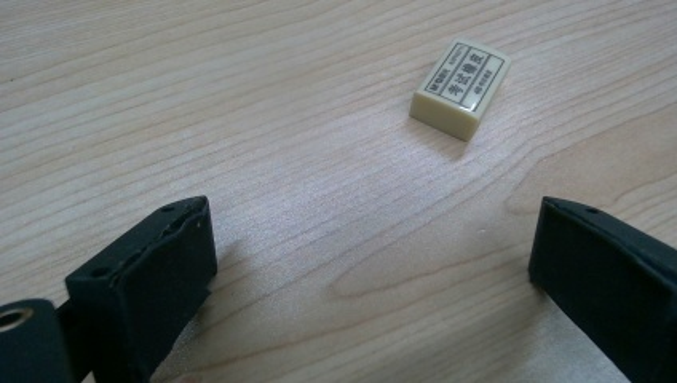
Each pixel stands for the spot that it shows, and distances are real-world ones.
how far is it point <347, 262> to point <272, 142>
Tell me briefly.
1.9 in
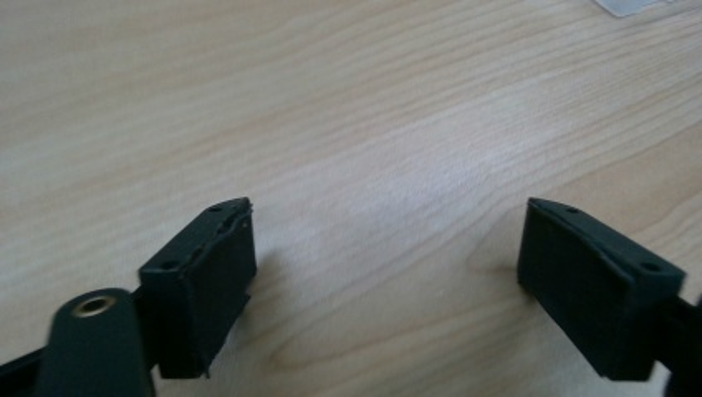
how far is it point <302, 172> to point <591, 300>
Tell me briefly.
3.4 in
